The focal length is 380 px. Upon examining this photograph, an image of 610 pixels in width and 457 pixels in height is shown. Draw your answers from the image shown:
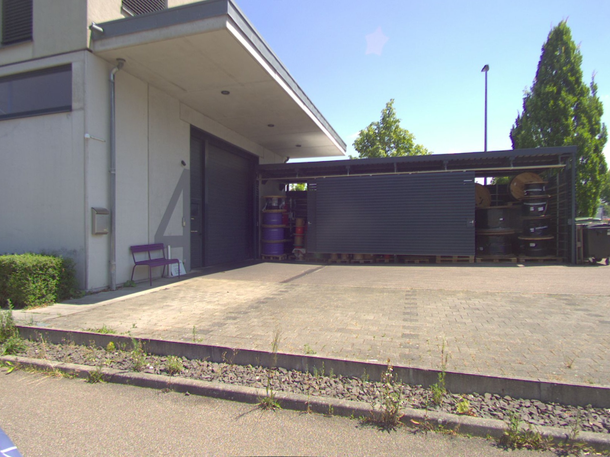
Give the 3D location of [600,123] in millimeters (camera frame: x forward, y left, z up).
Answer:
(16186, -11892, 4116)

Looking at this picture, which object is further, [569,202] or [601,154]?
[601,154]

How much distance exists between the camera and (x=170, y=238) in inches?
385

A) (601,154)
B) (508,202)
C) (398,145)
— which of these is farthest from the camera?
(398,145)

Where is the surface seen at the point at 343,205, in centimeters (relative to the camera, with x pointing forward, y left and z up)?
(1390, -138, 82)

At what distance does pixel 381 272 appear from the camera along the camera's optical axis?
1119 centimetres

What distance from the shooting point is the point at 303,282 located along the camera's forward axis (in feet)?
30.2

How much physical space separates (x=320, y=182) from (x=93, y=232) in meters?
8.54

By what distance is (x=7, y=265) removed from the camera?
6.10m

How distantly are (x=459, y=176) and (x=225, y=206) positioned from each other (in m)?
8.01

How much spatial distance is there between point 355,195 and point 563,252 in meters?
7.04

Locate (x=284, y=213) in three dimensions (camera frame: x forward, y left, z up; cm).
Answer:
(1625, 90, 61)

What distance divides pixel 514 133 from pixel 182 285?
1630cm

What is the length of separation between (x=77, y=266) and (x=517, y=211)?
13728 mm

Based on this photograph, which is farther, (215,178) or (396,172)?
(396,172)

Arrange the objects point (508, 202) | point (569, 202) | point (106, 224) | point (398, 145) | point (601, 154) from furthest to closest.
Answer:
point (398, 145), point (601, 154), point (508, 202), point (569, 202), point (106, 224)

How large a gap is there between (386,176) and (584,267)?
6196 mm

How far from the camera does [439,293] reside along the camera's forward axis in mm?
7415

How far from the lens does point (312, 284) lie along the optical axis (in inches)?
334

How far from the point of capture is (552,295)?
700cm

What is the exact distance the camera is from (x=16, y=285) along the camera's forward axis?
19.8 ft

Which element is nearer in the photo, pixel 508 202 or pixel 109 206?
pixel 109 206

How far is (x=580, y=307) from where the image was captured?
6.11 metres
